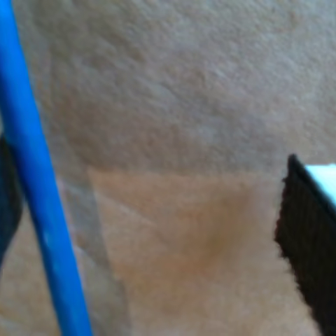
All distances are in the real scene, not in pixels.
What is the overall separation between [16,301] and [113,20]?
0.071 metres

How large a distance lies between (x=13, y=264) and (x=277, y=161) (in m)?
0.066

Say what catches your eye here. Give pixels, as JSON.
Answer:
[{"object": "cable", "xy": [27, 175]}]

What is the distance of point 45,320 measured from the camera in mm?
108

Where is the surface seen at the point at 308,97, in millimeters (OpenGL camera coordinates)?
(30, 15, -92)

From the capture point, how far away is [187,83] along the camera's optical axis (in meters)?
0.089

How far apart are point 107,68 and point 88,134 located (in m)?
0.015

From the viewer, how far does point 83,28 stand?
0.273 ft

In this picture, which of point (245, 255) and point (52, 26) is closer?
point (52, 26)

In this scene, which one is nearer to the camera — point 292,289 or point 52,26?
point 52,26

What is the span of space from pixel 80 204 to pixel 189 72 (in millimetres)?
39

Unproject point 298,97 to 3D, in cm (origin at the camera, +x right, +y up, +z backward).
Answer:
(2.8, 1.5, -9.2)

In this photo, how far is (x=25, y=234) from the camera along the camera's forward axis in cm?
9.9

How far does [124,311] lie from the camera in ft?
0.361

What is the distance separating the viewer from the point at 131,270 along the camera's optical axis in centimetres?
10.5

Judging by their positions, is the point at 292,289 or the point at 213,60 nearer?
the point at 213,60

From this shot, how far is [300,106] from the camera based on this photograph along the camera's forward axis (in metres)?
0.092

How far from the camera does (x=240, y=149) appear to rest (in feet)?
0.310
